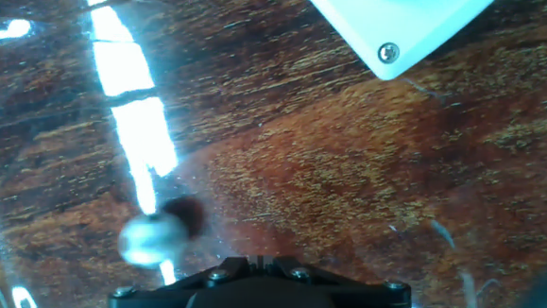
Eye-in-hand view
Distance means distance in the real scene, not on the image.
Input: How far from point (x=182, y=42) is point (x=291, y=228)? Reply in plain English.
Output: The real-world distance between point (x=291, y=228) and point (x=182, y=42) is approximately 136 mm.
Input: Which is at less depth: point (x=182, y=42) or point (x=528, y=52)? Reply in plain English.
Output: Of point (x=182, y=42) and point (x=528, y=52), the lower depth value goes to point (x=528, y=52).
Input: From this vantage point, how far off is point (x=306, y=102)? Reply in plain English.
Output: From the lens, point (x=306, y=102) is about 255 mm away.
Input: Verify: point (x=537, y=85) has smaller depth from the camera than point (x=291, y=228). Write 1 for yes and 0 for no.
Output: 1
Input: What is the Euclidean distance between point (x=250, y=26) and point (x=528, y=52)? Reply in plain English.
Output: Straight-line distance, point (x=250, y=26) to point (x=528, y=52): 150 mm.
